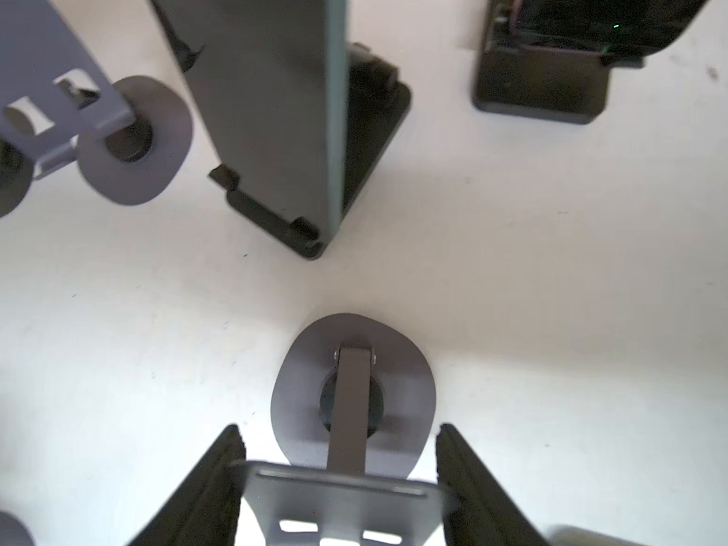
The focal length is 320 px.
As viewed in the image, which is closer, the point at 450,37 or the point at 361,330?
the point at 361,330

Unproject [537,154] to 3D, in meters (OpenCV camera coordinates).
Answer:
(0.098, -0.064, 0.186)

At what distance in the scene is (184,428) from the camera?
7.23 inches

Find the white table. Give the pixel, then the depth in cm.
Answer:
[76,320], 19.4 cm

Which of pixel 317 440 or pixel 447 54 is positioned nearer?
pixel 317 440

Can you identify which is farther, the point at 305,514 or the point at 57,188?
the point at 57,188

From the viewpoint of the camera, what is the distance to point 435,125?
0.192 meters

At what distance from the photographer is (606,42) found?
0.150m

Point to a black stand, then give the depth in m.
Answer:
(371, 130), 0.187 m

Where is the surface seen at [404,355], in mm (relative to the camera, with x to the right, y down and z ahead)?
(20, 40, 167)

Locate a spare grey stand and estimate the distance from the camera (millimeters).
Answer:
[41,77], 133 millimeters

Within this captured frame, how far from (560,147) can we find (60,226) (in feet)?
1.061

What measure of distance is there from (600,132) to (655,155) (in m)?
0.030

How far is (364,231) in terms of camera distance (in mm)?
188

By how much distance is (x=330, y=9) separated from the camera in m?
0.064

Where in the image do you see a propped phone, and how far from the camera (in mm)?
(265, 87), 94 mm

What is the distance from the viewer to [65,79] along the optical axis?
140 mm

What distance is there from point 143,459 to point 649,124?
1.128 feet

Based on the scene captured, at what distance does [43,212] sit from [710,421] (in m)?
0.409

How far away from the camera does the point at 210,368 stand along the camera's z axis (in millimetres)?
186

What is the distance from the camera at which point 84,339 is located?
19.2 centimetres
